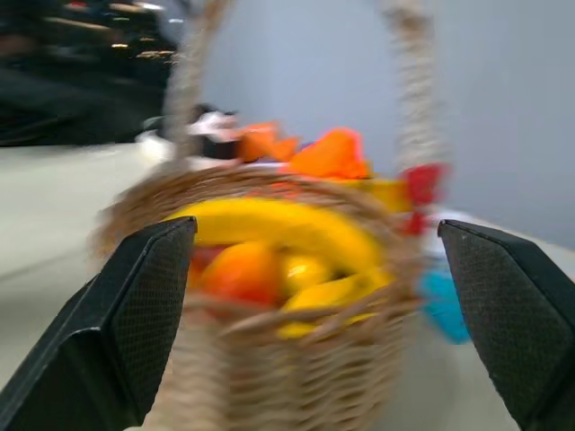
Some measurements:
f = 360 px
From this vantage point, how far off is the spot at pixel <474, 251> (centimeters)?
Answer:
8
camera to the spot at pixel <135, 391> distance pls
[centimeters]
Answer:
6
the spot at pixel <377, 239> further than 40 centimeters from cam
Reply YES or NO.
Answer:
NO.
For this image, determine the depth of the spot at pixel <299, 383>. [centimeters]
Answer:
15
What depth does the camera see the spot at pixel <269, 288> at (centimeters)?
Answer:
23
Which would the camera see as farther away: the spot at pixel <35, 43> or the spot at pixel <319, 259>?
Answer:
spot at pixel <35, 43>
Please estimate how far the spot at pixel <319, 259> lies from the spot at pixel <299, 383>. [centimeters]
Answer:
13
